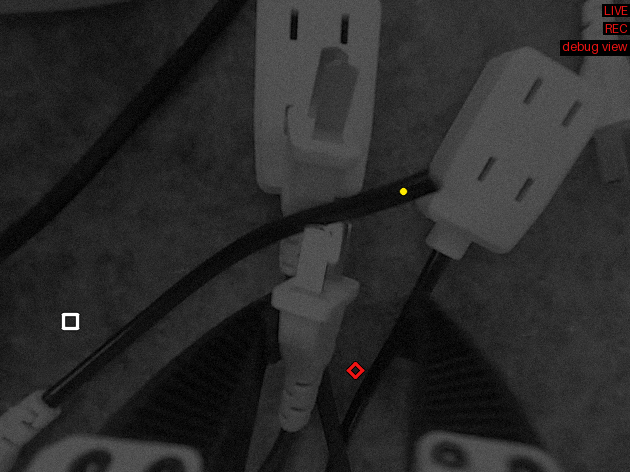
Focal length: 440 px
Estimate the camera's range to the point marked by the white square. approx. 0.129 m
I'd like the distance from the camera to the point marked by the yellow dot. approx. 0.102 m
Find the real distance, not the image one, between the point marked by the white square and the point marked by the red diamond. approx. 0.087 m
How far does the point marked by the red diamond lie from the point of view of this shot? approx. 0.145 m
